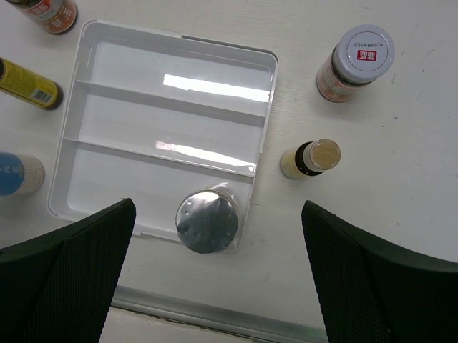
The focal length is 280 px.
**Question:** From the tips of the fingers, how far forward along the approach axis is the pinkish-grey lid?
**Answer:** 0.218 m from the fingertips.

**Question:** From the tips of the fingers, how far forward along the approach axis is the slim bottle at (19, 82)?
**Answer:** 0.222 m from the fingertips.

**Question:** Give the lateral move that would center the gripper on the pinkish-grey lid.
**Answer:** Estimate: 0.154 m right.

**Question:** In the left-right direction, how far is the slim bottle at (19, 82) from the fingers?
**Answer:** 0.254 m left or so.

